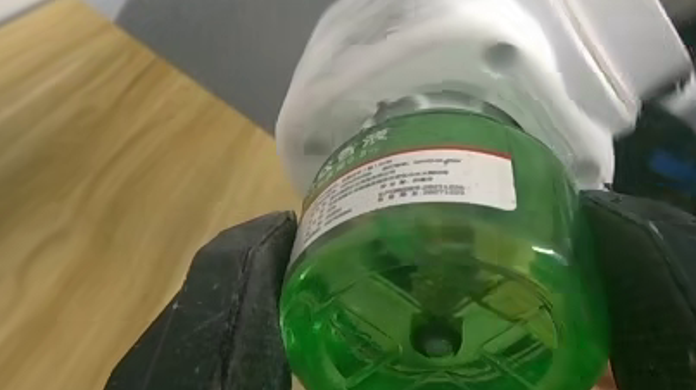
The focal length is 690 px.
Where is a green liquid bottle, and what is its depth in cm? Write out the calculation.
Pixel: (442, 308)
Edges: (281, 313), (590, 243)
Span in pixels = √((590 − 281)² + (313 − 243)²) = 317 px
Physical span ≈ 4.1 cm
Depth = focal length × physical span ÷ span in pixels = 690 × 4.1 ÷ 317 = 8.9 cm
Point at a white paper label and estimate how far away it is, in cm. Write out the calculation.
Pixel: (430, 175)
Edges: (304, 214), (511, 168)
Span in pixels = √((511 − 304)² + (214 − 168)²) = 212 px
Physical span ≈ 2.9 cm
Depth = focal length × physical span ÷ span in pixels = 690 × 2.9 ÷ 212 = 9.4 cm
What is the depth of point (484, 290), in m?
0.09
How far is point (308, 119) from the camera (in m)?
0.11
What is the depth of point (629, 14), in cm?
11.6
